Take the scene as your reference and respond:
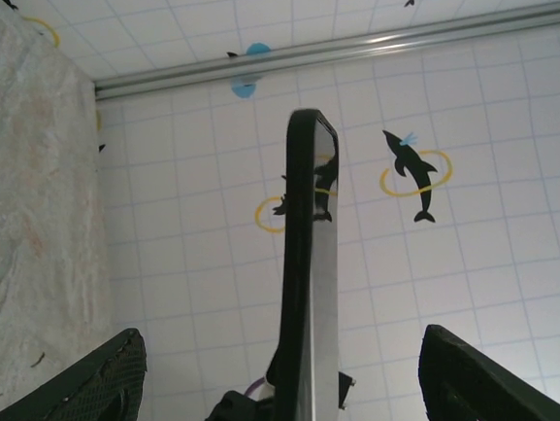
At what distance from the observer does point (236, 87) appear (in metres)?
0.740

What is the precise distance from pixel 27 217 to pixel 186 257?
0.292 metres

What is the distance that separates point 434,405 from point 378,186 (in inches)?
25.23

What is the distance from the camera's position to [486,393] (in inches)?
2.58

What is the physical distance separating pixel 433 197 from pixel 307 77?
329 millimetres

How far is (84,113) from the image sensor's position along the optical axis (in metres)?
0.632

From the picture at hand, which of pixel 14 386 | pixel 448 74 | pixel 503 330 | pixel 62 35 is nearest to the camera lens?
pixel 14 386

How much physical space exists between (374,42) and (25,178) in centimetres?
61.6

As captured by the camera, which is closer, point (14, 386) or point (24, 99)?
point (14, 386)

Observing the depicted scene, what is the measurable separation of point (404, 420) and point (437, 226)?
0.345 m

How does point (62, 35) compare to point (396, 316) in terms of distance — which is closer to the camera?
point (62, 35)

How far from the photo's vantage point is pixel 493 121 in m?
0.711

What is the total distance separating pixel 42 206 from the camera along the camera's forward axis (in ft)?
1.586

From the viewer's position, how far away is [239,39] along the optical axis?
2.202 ft

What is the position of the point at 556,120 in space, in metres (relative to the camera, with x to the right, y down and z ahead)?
(0.515, -0.168, 0.707)

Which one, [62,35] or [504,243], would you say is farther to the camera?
[504,243]

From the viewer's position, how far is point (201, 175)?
720mm

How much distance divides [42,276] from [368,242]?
510mm

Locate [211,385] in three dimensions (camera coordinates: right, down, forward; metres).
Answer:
(-0.123, 0.311, 0.669)

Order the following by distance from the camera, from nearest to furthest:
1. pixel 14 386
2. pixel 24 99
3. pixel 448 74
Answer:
pixel 14 386
pixel 24 99
pixel 448 74

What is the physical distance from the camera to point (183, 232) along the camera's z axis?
27.84 inches

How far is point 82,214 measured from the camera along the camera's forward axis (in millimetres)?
577

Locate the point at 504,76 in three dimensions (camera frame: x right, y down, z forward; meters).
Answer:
(0.425, -0.254, 0.721)
